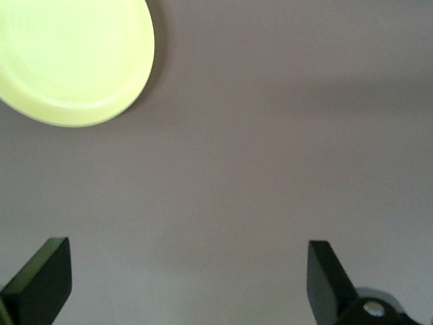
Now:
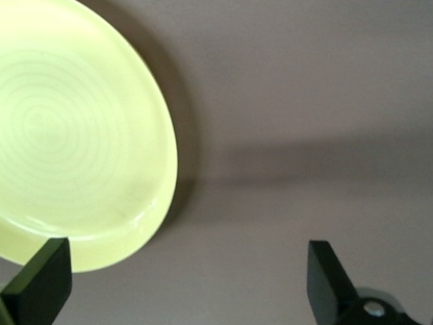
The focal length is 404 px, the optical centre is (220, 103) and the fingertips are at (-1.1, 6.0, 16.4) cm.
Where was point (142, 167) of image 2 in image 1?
[128, 61]
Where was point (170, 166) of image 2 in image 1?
[146, 60]
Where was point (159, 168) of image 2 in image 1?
[139, 62]
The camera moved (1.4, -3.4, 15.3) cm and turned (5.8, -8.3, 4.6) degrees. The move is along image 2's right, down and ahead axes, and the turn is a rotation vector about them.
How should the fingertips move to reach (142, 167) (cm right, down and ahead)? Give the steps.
In image 1: (128, 61)
Lens distortion: small
Corrected for the turn = (128, 61) rotated by (-5.8, 8.3, -4.6) degrees = (187, 108)
Disparity in y = 108 - 167 = -59 px
Pixels from centre = 108 - 103 = 5 px
Depth = (focal length * move down - pixels from centre * move ahead) / disparity = (404 * (-3.4) - 5 * 15.3) / (-59) = (-1373.6 - 76.5) / (-59) = -1450.1 / (-59) = 24.6 cm
Right of the camera = (x - centre x) * depth / focal length = (142 - 220) * 24.6 / 404 = -4.7 cm
Down from the camera = (y - centre y) * depth / focal length = (167 - 103) * 24.6 / 404 = 3.9 cm
From the fingertips = (right, down, depth) - fingertips = (-4.7, 3.9, 24.6) - (-1.1, 6.0, 16.4) = (-3.6, -2.1, 8.2) cm
Is that point where the fingertips would close? no
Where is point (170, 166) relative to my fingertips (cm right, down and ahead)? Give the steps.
In image 1: (146, 60)
Lens distortion: small
Corrected for the turn = (146, 60) rotated by (-5.8, 8.3, -4.6) degrees = (204, 105)
Disparity in y = 105 - 166 = -61 px
Pixels from centre = 105 - 103 = 2 px
Depth = (focal length * move down - pixels from centre * move ahead) / disparity = (404 * (-3.4) - 2 * 15.3) / (-61) = (-1373.6 - 30.6) / (-61) = -1404.2 / (-61) = 23.0 cm
Right of the camera = (x - centre x) * depth / focal length = (170 - 220) * 23.0 / 404 = -2.8 cm
Down from the camera = (y - centre y) * depth / focal length = (166 - 103) * 23.0 / 404 = 3.6 cm
From the fingertips = (right, down, depth) - fingertips = (-2.8, 3.6, 23.0) - (-1.1, 6.0, 16.4) = (-1.7, -2.4, 6.6) cm
Is that point where the fingertips would close? no
